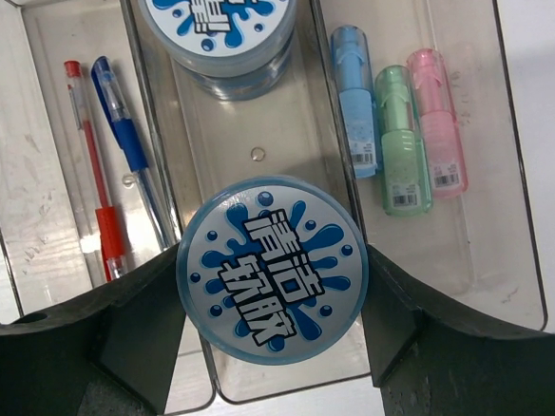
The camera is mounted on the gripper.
Tell me which of the point at <246, 291> and the dark blue pen is more distant from the lens.
The dark blue pen.
What's the camera depth reading for the point at <52, 349>?
Approximately 6.2 centimeters.
what's the real distance the point at <73, 384> to the point at <29, 183>
Approximately 19.8 centimeters.
Check which of the round blue-white tape roll at <272, 293> and the point at <125, 163> is farther from the camera.
The point at <125, 163>.
